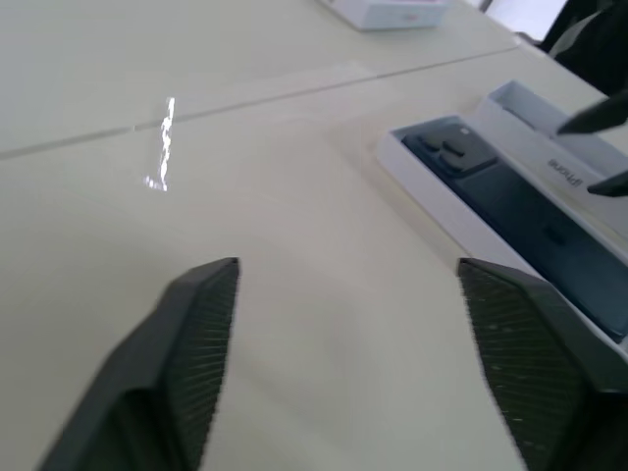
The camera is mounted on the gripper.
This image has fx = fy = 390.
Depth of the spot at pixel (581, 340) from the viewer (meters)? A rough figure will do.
0.06
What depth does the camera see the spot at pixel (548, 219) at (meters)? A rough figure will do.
0.24
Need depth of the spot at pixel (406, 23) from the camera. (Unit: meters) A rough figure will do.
0.45
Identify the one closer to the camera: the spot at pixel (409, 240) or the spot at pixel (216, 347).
spot at pixel (216, 347)
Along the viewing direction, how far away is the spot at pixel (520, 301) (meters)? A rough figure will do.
0.07
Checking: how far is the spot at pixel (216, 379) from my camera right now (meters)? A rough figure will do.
0.08
